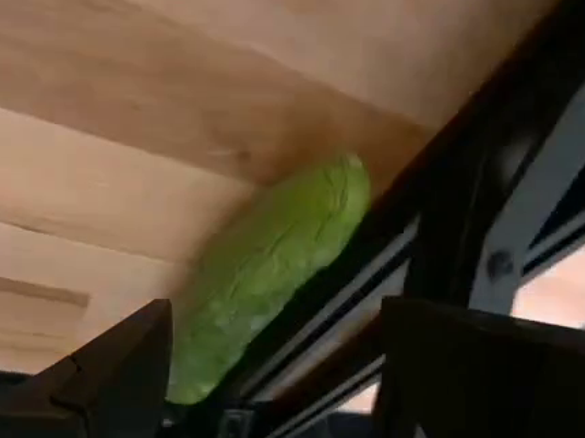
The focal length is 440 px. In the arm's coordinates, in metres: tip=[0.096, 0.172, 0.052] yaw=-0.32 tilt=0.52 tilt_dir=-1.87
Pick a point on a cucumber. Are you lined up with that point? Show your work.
Cucumber: pixel (262, 272)
Spot straight below the gripper: (266, 157)
Gap right in the picture ≈ -0.002 m
Gap up in the picture ≈ -0.029 m
Picture right, in the arm's axes = (cos(yaw), sin(yaw)) = (cos(-0.32), sin(-0.32)) = (0.949, -0.315)
Picture up, in the arm's axes = (-sin(yaw), cos(yaw)) = (0.315, 0.949)
Move = gap right × picture right + gap up × picture up = -0.002 × (0.949, -0.315) + (-0.029) × (0.315, 0.949) = (-0.011, -0.027) m
New position = tip + move = (0.096, 0.172) + (-0.011, -0.027) = (0.085, 0.145) m
Length of the move = √((-0.011)² + (-0.027)²) = 0.029 m
Lined up (within 0.02 m)? 0.029 ≥ 0.02, so no
